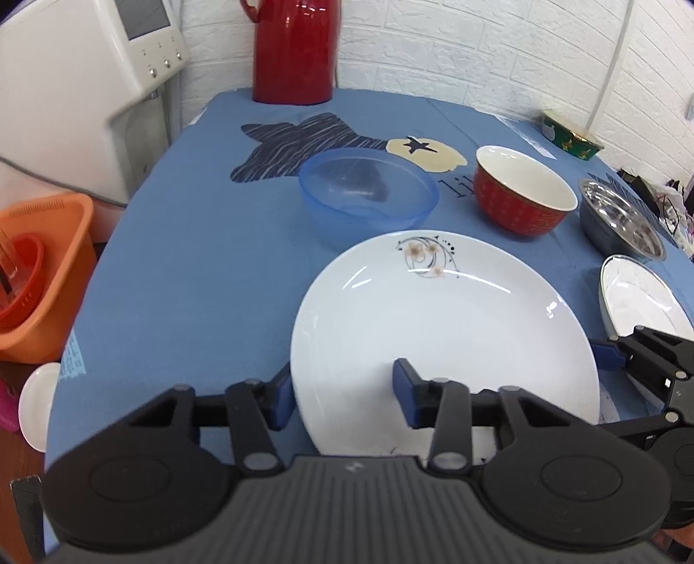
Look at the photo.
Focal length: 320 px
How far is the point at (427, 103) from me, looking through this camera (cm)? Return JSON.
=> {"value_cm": 53.8}
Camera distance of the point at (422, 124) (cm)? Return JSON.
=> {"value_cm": 44.3}
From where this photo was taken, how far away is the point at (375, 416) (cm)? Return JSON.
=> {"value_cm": 14.4}
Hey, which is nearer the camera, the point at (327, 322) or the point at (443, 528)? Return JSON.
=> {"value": "point at (443, 528)"}
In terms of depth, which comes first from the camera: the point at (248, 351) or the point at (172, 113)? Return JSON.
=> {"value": "point at (248, 351)"}
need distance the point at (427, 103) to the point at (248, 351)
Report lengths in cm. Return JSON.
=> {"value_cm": 56.9}
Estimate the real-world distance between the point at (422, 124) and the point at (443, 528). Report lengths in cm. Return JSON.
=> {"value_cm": 50.2}
